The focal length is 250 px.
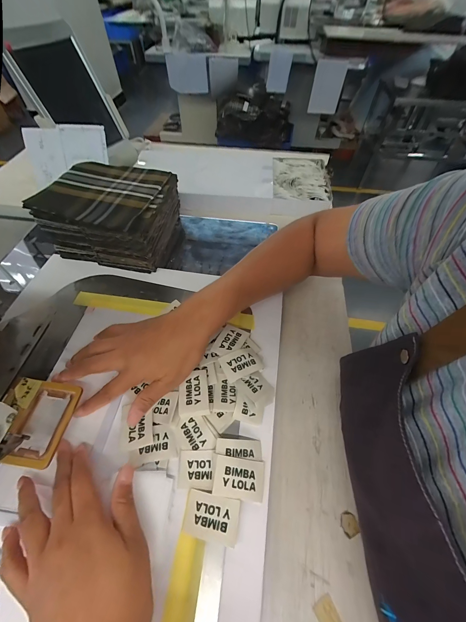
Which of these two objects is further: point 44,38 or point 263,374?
point 44,38

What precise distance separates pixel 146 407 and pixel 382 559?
9.09 inches

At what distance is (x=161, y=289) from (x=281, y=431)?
25.8 centimetres

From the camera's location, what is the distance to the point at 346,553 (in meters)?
0.234

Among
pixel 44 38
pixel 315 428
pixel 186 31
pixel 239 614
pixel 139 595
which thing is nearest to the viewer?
pixel 139 595

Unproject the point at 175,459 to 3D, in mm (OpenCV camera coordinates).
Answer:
(-60, 154, 256)

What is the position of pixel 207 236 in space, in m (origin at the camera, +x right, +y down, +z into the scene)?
(-0.048, -0.136, 0.457)

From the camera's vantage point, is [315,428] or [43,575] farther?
[315,428]

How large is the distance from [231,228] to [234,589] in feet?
1.555

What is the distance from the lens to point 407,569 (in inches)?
6.34

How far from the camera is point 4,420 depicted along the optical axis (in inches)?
7.67

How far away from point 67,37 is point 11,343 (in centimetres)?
60.0

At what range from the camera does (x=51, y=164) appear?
1.611ft

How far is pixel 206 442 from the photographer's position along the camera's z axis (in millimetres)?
260

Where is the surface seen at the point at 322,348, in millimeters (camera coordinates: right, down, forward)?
(124, 54, 353)

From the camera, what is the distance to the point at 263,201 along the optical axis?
1.646ft

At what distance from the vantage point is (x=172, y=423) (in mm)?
271

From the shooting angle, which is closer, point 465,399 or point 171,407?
point 465,399

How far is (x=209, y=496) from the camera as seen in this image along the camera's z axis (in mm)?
236

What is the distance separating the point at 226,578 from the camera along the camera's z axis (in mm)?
220

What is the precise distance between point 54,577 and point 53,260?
0.411 meters

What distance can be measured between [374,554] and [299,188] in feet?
1.790

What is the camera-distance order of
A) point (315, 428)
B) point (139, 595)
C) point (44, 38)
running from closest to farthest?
point (139, 595), point (315, 428), point (44, 38)
